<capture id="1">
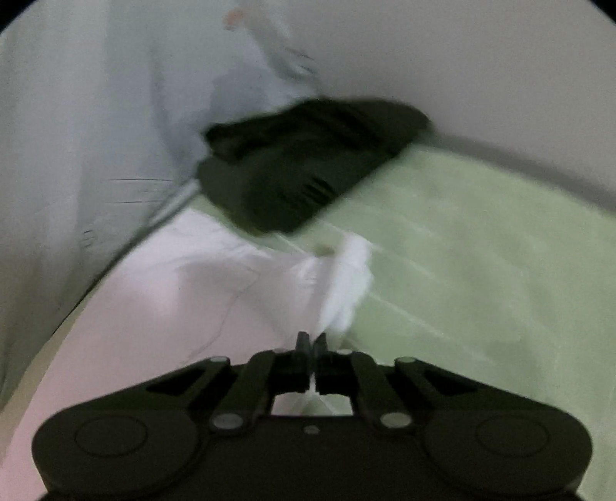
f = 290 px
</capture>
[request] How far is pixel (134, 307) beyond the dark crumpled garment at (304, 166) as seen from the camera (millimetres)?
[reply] 42
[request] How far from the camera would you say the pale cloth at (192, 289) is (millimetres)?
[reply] 282
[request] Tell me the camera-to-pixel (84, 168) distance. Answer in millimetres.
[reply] 289
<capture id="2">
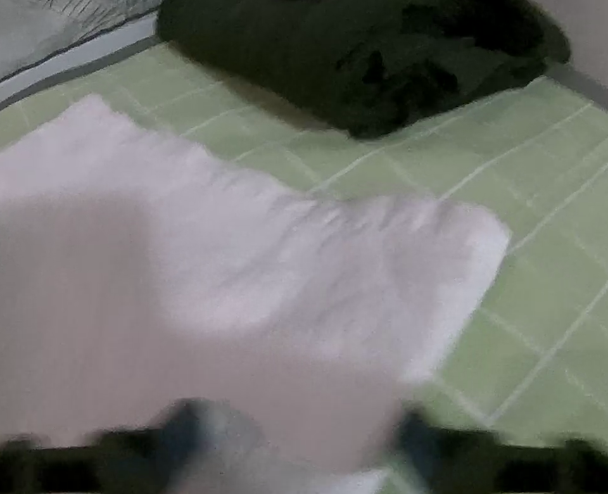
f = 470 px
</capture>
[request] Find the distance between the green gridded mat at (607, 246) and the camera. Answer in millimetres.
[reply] 208
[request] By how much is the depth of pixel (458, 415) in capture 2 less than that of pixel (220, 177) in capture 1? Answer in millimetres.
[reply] 123
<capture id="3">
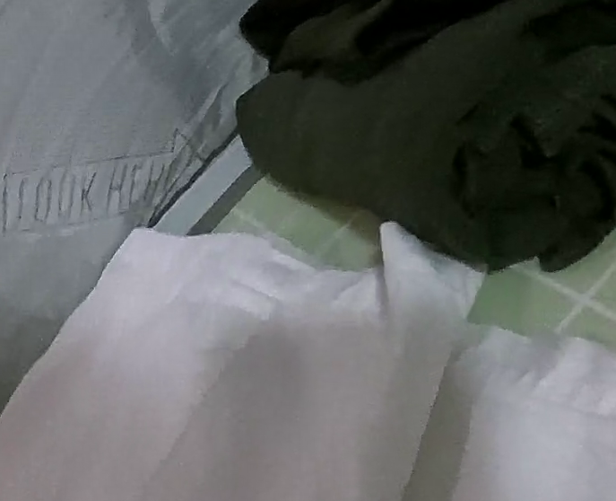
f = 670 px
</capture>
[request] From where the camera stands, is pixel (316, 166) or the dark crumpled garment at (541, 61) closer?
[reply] dark crumpled garment at (541, 61)
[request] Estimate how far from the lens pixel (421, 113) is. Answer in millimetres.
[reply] 204
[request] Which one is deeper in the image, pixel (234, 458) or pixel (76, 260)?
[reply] pixel (76, 260)
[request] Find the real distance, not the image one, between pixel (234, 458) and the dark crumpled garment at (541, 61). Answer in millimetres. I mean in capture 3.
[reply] 180
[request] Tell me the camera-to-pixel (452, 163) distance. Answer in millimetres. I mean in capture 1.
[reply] 283
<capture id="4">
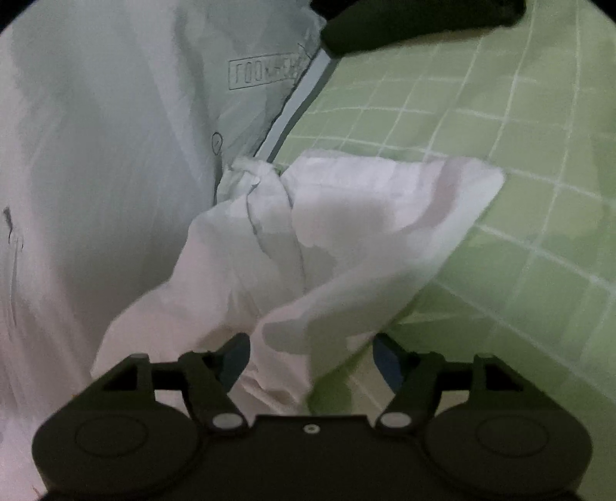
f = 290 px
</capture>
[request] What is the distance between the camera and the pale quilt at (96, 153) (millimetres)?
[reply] 217
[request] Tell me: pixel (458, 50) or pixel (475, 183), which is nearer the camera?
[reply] pixel (475, 183)
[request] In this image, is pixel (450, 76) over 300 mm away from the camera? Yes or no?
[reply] No.
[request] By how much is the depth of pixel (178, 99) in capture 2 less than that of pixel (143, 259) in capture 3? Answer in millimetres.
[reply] 67
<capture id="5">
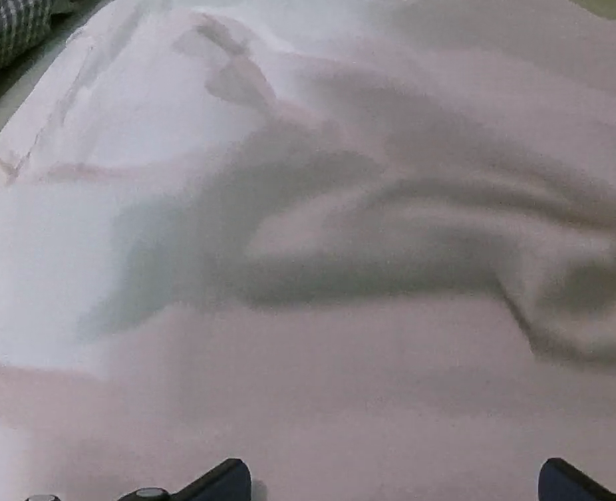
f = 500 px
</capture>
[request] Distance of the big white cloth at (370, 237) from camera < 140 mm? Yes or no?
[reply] No.
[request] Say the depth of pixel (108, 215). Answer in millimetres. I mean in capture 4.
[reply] 251
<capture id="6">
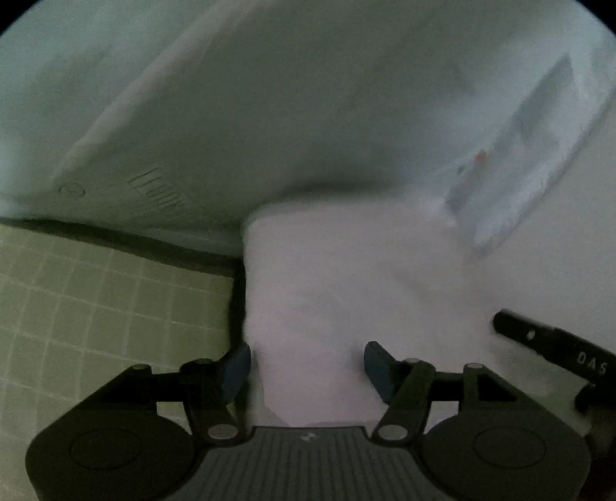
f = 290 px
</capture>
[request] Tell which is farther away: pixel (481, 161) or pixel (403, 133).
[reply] pixel (481, 161)
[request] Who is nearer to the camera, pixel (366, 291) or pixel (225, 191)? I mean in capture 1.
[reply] pixel (366, 291)
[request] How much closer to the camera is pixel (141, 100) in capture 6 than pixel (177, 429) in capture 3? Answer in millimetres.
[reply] 157
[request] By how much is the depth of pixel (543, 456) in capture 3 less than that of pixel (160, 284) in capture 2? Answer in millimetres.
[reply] 34
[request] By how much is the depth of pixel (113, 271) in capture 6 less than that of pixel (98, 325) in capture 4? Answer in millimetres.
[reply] 59
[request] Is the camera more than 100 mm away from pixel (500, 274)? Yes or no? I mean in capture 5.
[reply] Yes.
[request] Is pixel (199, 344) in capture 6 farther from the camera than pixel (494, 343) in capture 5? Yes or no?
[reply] Yes.
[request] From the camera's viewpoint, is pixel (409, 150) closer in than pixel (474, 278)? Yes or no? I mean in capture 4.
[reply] No.
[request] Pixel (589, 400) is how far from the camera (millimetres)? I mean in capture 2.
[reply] 154
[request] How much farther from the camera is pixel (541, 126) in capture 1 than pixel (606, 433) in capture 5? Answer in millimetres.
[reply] 32
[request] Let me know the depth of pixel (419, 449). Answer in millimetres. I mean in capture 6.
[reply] 54
